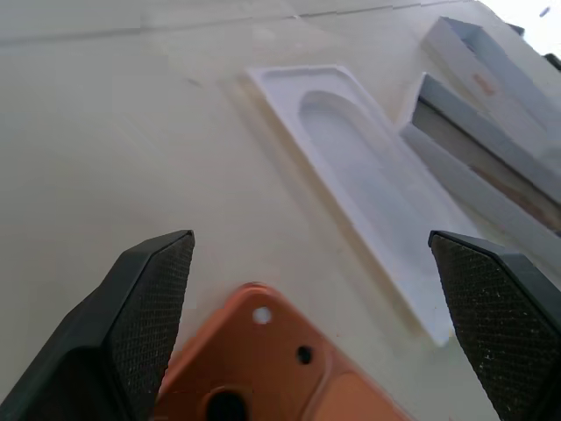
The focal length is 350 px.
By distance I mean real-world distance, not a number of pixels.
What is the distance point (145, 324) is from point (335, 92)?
0.22 meters

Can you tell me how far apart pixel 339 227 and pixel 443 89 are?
0.624 feet

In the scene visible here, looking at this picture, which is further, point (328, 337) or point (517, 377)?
point (328, 337)

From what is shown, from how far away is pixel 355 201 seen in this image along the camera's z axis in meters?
0.20

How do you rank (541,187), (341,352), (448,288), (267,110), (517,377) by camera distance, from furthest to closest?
(541,187)
(267,110)
(341,352)
(448,288)
(517,377)

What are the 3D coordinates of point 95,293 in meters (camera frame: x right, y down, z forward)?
(-0.034, 0.015, 0.063)

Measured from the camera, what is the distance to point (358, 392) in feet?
0.43

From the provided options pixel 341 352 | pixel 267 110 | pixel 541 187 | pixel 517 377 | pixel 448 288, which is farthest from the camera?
pixel 541 187

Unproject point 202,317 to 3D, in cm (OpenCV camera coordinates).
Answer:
(-3.0, 4.0, 13.1)

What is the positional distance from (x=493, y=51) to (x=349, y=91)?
291 millimetres

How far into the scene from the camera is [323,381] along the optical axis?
0.13m

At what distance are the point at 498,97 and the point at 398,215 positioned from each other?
0.837ft

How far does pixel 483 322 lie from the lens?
75 mm

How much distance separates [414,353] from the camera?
0.16 m

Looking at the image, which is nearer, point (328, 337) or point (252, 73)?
point (328, 337)

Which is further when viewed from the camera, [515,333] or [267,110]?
[267,110]

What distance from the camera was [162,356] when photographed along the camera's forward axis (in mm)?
77

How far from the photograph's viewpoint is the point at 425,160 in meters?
0.24

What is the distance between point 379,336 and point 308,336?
4.6cm

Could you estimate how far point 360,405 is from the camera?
12.8cm

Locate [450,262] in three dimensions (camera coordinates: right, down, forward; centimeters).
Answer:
(4.5, 1.4, 9.2)

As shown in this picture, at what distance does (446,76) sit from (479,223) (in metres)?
0.21

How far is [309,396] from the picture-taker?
12.2 cm
